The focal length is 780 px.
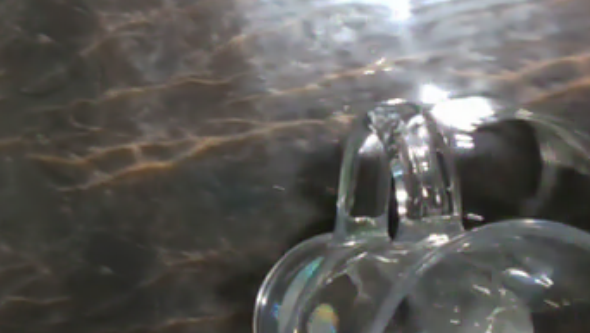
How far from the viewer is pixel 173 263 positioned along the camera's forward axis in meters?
0.480

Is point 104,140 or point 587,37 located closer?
point 587,37

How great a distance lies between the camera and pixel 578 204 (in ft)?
1.495

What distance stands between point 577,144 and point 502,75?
56 millimetres

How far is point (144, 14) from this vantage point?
0.456 m

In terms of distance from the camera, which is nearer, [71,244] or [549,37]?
[549,37]

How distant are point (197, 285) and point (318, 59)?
0.513ft

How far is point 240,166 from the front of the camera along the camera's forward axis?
467mm

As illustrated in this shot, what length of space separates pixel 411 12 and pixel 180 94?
0.139m

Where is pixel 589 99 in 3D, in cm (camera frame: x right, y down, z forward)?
(15.8, -3.6, 44.6)

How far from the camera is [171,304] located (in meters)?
0.485

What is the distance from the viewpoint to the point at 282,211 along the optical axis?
0.470 m

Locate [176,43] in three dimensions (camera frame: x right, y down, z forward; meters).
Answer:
(-0.069, -0.072, 0.458)

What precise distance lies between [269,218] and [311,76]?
0.287 feet

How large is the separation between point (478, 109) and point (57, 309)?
28.7 centimetres

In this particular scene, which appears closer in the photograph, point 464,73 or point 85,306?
point 464,73

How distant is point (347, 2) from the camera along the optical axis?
1.469 feet

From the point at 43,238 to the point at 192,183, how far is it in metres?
0.105

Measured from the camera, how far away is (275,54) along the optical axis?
455 mm

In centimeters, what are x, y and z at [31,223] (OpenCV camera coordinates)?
(-16.7, 3.6, 48.3)

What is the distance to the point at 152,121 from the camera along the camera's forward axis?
0.466 metres
